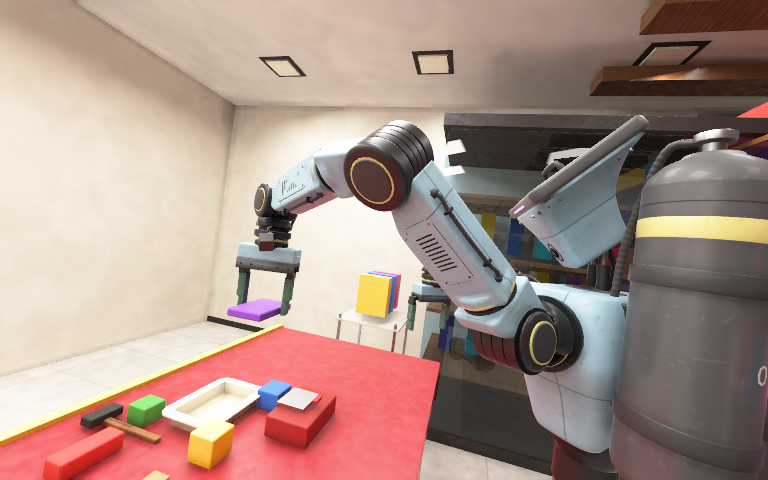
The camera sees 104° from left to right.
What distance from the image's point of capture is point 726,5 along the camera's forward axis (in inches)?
65.92

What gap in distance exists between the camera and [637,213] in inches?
19.25

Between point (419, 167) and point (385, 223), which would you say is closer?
point (419, 167)

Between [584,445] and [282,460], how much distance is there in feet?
2.535

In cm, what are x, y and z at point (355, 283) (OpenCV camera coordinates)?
(-36.6, 55.9, 387.2)

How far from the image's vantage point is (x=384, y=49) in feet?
8.864

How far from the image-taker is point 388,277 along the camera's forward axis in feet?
7.721

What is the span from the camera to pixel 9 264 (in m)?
2.420

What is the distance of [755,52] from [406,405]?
3.438m

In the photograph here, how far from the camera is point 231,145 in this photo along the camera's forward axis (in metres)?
4.435

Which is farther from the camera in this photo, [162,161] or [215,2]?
[162,161]

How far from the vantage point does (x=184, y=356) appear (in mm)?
3220

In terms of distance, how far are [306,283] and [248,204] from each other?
1444 mm

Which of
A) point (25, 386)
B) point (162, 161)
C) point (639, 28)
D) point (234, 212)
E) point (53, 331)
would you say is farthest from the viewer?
point (234, 212)

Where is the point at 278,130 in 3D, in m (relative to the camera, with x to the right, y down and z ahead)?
(-1.484, -1.540, 4.242)

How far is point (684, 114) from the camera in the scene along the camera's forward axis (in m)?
3.049

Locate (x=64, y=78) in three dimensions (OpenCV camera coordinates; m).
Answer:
(-2.753, -1.392, 2.598)

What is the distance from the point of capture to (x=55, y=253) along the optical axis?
2.685 metres

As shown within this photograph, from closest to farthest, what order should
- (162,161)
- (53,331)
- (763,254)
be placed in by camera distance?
1. (763,254)
2. (53,331)
3. (162,161)

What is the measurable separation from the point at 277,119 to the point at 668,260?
15.171ft

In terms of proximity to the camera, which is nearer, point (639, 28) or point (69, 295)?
point (639, 28)

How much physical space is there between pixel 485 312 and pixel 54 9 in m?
4.056

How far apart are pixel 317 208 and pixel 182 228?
171.8cm
